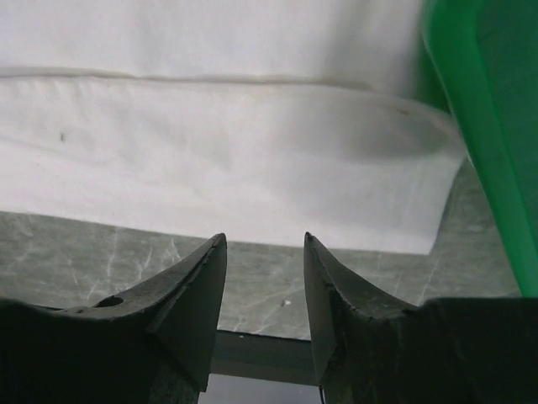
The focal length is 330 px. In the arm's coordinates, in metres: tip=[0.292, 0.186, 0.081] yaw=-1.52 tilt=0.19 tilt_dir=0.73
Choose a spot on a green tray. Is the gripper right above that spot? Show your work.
Green tray: pixel (481, 41)
Where the gripper would land: (281, 157)
Error right in the picture: about 0.062 m
Error up in the picture: about 0.085 m
Picture right, in the arm's axes = (cos(yaw), sin(yaw)) = (cos(-1.52), sin(-1.52)) = (0.051, -0.999)
Picture up, in the arm's axes = (-sin(yaw), cos(yaw)) = (0.999, 0.051)
Move = error right * picture right + error up * picture up = 0.062 * (0.051, -0.999) + 0.085 * (0.999, 0.051) = (0.088, -0.058) m
Target = tip + move = (0.292, 0.186) + (0.088, -0.058) = (0.380, 0.128) m
Length of the move = sqrt(0.088^2 + (-0.058)^2) = 0.105 m
Lined up (within 0.02 m)? 0.105 >= 0.02, so no
